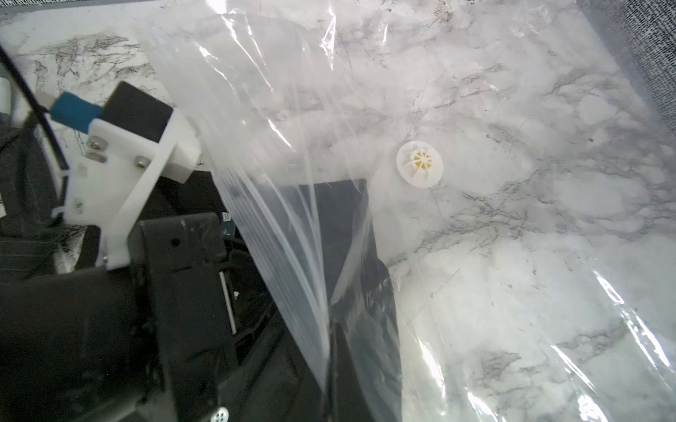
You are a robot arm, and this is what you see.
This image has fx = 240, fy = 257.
Q: I'd like to know the distance between the round white valve seen at (420, 163) and pixel (599, 220). [centimetres]
A: Close to 20.9 cm.
Q: Is the vacuum bag seen at (511, 292) at less than 13 cm from the camera?
A: no
Q: Out of the round white valve seen at (420, 163) and pixel (600, 57), which is closer in?
A: It's the round white valve seen at (420, 163).
Q: What's the range from the camera to pixel (343, 318)? [centimetres]
A: Somewhere near 19.5 cm.
Q: Give me the range from the camera to pixel (356, 144). [centimetres]
A: Around 28.4 cm.
Q: distance from camera to pixel (355, 155)? [centimetres]
A: Close to 27.9 cm.
Q: How far does pixel (599, 220) lie from the point of view of this shot? [centimetres]
A: Roughly 26.8 cm from the viewpoint.
